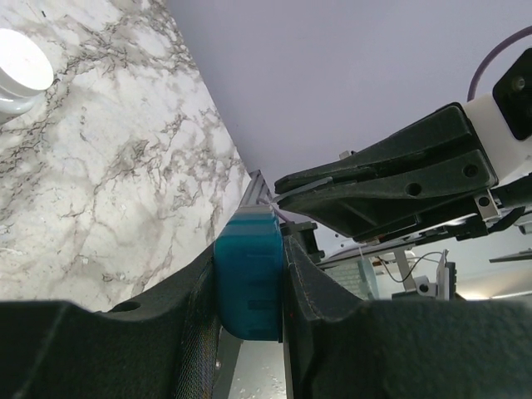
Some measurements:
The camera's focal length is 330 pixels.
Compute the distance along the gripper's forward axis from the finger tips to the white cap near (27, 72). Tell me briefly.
4.4 inches along the approach axis.

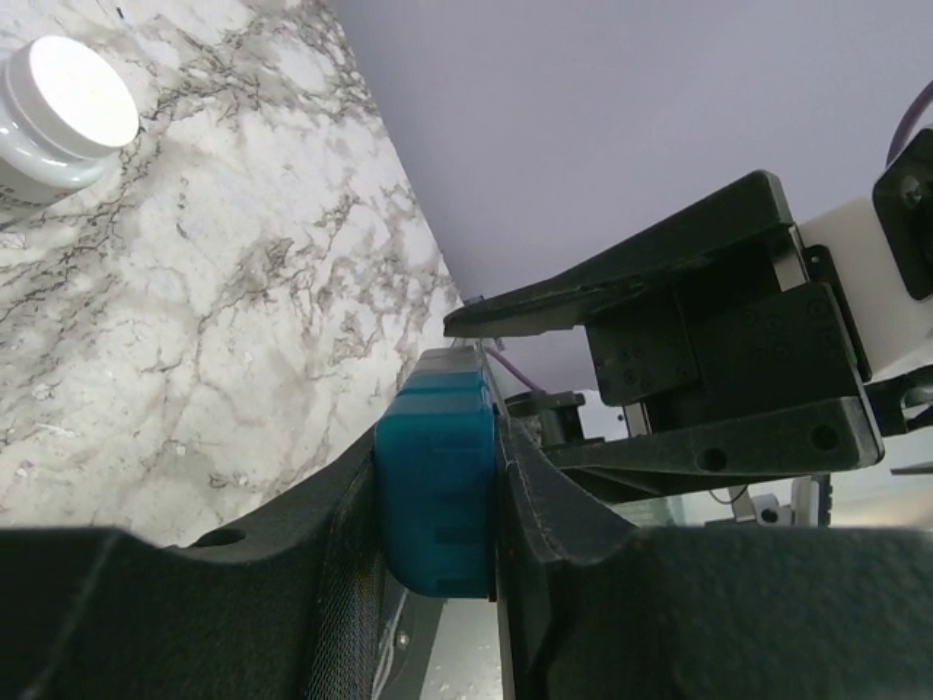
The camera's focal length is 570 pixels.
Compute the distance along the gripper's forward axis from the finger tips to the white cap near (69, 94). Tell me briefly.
4.3 inches along the approach axis.

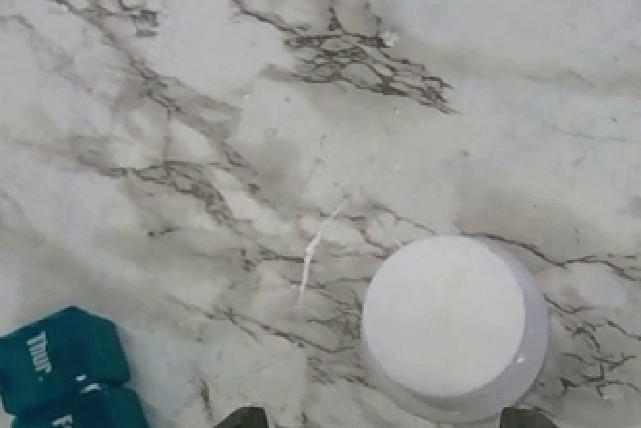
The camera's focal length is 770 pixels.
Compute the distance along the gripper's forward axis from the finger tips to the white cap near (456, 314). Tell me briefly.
1.4 inches along the approach axis.

